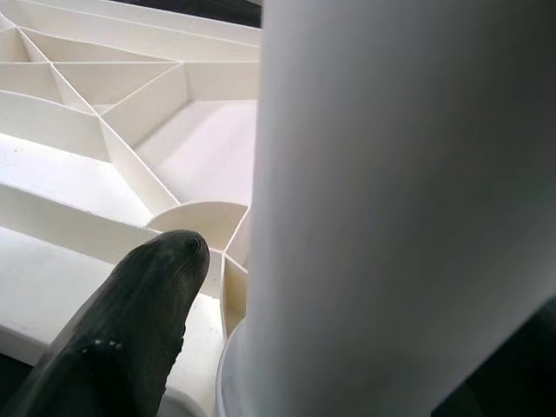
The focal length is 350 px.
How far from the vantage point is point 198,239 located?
94 mm

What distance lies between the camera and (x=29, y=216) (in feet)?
0.509

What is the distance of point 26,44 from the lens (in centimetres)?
30.0

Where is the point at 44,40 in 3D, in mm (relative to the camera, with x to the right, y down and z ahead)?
(-201, -143, 300)

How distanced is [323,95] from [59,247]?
161 millimetres

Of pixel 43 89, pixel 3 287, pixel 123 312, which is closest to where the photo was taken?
pixel 123 312

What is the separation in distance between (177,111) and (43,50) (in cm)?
13.7

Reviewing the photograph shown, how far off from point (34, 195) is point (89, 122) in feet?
0.272

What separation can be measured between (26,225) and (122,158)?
63mm

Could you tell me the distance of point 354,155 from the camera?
0.123ft

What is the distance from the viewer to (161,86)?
26.0cm

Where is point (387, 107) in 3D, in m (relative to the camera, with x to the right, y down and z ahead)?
(0.011, -0.010, 0.035)

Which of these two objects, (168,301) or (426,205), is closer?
(426,205)

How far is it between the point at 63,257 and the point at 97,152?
0.089m

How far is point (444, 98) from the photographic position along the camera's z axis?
1.37 inches

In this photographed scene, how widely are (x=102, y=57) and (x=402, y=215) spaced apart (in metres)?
0.328

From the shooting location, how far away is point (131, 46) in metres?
0.312

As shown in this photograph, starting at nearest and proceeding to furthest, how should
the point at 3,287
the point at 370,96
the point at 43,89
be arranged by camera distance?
the point at 370,96
the point at 3,287
the point at 43,89

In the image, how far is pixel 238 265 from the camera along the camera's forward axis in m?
0.134

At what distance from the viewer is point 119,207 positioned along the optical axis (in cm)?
18.7

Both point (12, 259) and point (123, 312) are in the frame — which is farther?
point (12, 259)

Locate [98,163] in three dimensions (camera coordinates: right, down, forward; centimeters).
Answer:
(-11.1, -2.6, 21.7)

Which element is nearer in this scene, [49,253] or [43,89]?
[49,253]
